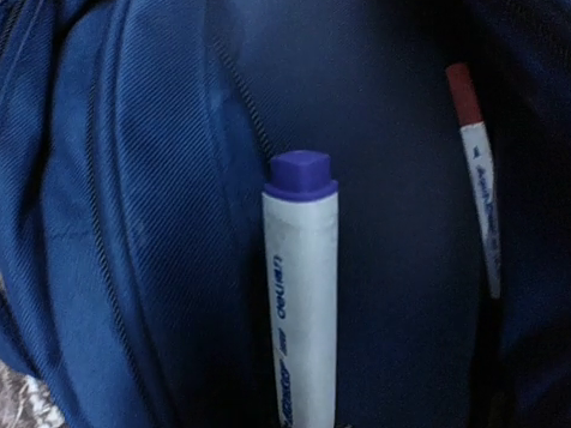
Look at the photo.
The camera sees the reddish cap at (x=464, y=97) at a depth of 168 mm.
Of the two, pixel (x=505, y=227) and pixel (x=228, y=26), the farther is pixel (x=505, y=227).
Looking at pixel (x=313, y=28) and pixel (x=59, y=291), the one further back is pixel (x=313, y=28).
Seen from the camera, pixel (x=214, y=203) lies at a depth of 104 mm.
The distance from the camera to pixel (x=7, y=417) is 174 mm.
The segment joining the reddish cap at (x=464, y=97) and pixel (x=505, y=227) has a length of 61 mm.
The distance from the camera to pixel (x=26, y=10) comes out to 104 mm.
The direct distance between pixel (x=7, y=417) and pixel (x=313, y=28) works out to 246 mm.
